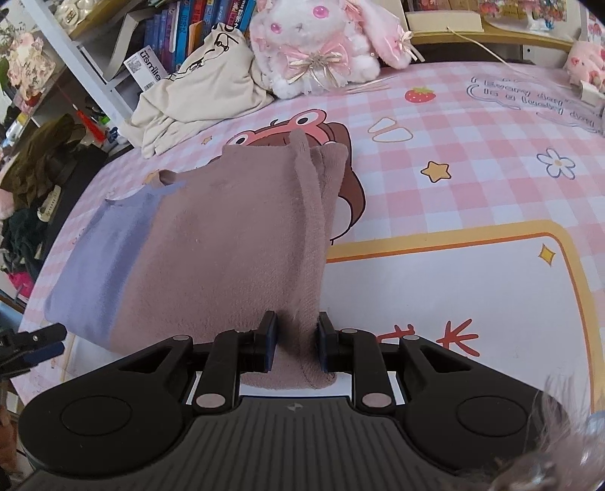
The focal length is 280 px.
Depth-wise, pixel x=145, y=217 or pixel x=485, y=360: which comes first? pixel x=485, y=360
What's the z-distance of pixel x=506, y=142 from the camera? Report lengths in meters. 0.190 meters
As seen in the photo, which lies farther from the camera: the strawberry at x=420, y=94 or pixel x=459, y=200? the strawberry at x=420, y=94
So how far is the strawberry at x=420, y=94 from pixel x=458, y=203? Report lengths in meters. 0.178 meters
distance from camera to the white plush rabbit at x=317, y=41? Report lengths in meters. 0.278 meters
